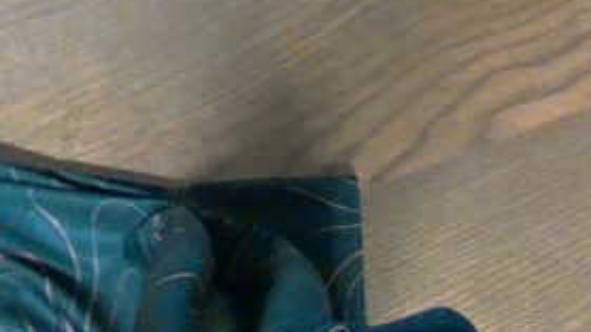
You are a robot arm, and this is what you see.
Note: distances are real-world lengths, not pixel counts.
| distance from the spot at pixel (494, 201) to the spot at pixel (553, 96) | 3.1 inches |
| the spot at pixel (521, 5) to the spot at pixel (481, 137) straight line | 3.7 inches |
| distance camera to the spot at pixel (587, 113) | 17.6 inches |
